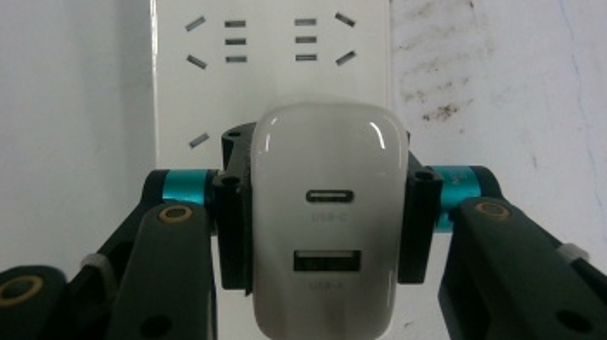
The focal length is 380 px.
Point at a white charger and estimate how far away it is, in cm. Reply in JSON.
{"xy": [324, 233], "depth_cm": 8.6}
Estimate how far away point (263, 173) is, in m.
0.084
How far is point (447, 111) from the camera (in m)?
0.165
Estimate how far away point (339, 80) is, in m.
0.135
